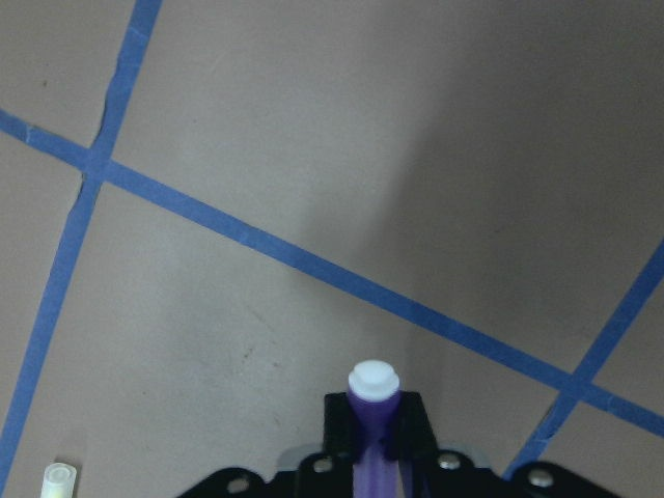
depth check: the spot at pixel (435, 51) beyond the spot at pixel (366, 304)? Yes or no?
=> no
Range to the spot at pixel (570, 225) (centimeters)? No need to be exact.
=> 21cm
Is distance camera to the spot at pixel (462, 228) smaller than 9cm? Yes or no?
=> no
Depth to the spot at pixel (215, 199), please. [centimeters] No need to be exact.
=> 21cm
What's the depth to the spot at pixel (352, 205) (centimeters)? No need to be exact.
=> 21cm
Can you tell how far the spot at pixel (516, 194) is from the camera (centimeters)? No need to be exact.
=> 21cm
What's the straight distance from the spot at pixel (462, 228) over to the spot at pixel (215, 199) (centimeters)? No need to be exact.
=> 11cm
